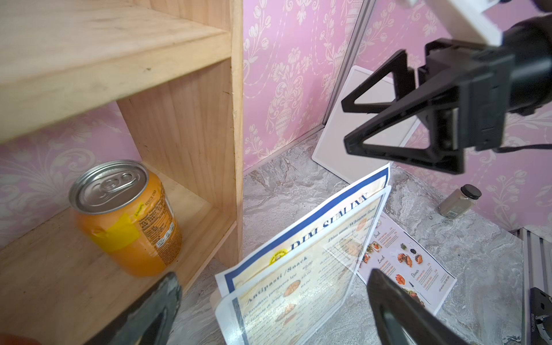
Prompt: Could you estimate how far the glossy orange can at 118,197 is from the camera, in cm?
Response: About 14.9 centimetres.

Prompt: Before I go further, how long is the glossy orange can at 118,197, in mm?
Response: I make the glossy orange can at 118,197 about 116 millimetres.

